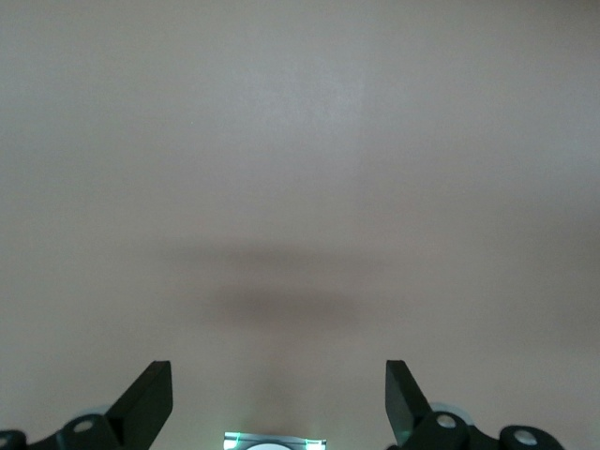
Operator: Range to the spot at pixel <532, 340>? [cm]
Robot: 66.6 cm
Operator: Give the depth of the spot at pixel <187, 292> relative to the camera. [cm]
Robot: 63.9 cm
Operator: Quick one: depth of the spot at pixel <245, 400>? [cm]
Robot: 68.3 cm
